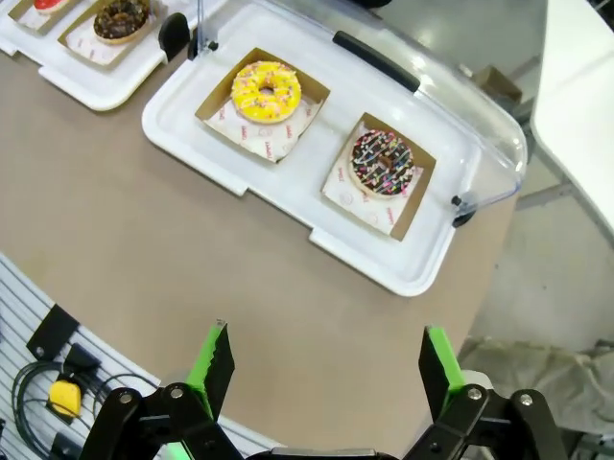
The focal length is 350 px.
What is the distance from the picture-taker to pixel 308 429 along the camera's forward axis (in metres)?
0.422

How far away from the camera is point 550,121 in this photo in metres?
0.642

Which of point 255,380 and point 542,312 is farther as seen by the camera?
point 542,312

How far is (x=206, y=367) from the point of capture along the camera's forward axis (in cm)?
11.7

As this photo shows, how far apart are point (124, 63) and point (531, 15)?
321.9 centimetres

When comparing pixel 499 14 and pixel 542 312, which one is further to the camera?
pixel 499 14

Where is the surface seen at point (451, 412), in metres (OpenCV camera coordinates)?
(0.042, 0.051, 0.087)

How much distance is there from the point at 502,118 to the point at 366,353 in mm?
349

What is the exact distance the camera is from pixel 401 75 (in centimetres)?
29.2

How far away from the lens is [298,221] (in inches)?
17.99

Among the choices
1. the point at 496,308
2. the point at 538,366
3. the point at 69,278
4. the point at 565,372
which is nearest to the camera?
the point at 69,278

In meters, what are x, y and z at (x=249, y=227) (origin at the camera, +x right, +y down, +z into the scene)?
(-0.075, -0.013, 0.442)

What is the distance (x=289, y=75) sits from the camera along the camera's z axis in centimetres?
44.1

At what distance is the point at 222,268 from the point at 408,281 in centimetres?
24.7

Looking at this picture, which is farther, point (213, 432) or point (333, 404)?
point (333, 404)

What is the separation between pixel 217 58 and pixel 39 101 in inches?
11.51

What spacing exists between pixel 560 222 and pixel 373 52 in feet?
6.798

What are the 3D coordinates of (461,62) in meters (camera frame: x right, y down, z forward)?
(0.912, -1.040, 1.737)

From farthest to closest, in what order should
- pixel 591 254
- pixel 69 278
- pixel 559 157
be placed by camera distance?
pixel 591 254 → pixel 559 157 → pixel 69 278

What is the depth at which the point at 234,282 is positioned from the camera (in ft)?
1.405

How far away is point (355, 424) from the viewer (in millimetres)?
437

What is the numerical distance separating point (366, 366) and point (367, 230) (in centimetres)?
18.8

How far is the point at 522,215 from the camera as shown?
1.650m
